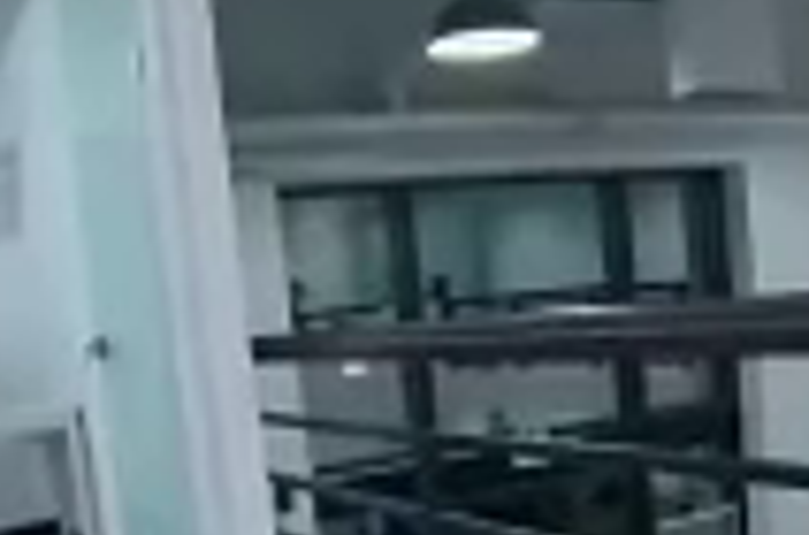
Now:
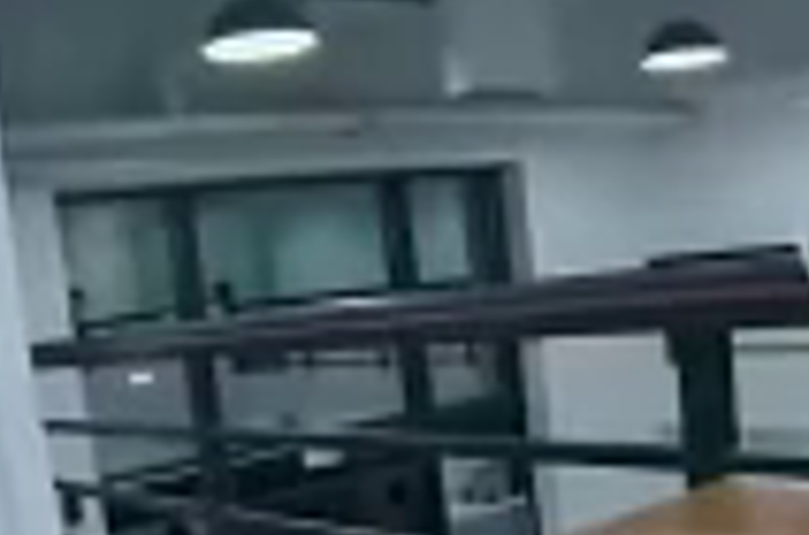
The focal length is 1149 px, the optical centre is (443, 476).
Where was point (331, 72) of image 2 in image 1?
[555, 71]
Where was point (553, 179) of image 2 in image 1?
[777, 182]
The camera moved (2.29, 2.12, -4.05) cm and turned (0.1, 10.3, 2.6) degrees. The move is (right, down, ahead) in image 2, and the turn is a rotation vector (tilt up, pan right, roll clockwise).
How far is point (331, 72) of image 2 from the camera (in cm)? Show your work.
Same point in image 1: (555, 71)
Lens distortion: too large to triangulate
Estimated depth ≈ 539.3 cm
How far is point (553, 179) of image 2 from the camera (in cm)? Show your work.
Same point in image 1: (777, 182)
Lens distortion: too large to triangulate
Estimated depth ≈ 606.5 cm
